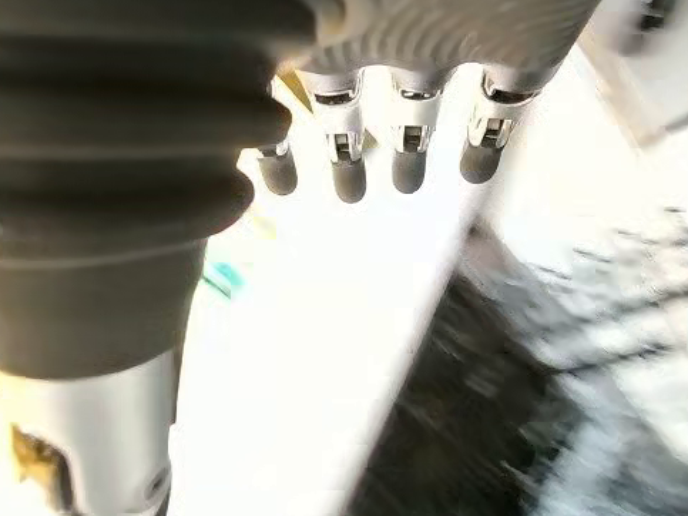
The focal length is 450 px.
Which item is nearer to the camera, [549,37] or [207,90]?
[207,90]

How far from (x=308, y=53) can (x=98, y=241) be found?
44 millimetres

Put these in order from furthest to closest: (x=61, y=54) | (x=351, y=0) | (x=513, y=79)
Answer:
(x=513, y=79) → (x=351, y=0) → (x=61, y=54)

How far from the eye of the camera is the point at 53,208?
0.181 feet

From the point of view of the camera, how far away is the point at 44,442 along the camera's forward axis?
0.086m

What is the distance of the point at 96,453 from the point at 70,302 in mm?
38

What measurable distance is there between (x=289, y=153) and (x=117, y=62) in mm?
130

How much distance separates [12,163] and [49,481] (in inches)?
2.83

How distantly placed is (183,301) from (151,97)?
41 millimetres

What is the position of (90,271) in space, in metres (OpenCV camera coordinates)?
(-0.039, 0.002, 0.070)

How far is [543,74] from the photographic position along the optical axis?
10.2 cm

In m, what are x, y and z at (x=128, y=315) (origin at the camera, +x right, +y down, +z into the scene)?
(-0.037, 0.010, 0.078)

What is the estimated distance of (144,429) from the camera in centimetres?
9.2

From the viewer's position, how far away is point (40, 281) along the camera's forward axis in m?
0.068

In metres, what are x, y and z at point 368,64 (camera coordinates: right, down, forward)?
(0.005, -0.038, 0.093)

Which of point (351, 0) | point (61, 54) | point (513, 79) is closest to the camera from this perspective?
point (61, 54)

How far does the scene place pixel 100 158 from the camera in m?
0.056

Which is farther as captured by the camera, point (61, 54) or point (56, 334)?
point (56, 334)

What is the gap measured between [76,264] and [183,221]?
0.70 inches

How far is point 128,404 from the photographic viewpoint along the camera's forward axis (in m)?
0.086

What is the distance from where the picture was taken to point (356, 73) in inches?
4.69

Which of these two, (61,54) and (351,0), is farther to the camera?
(351,0)

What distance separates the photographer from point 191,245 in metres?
0.075
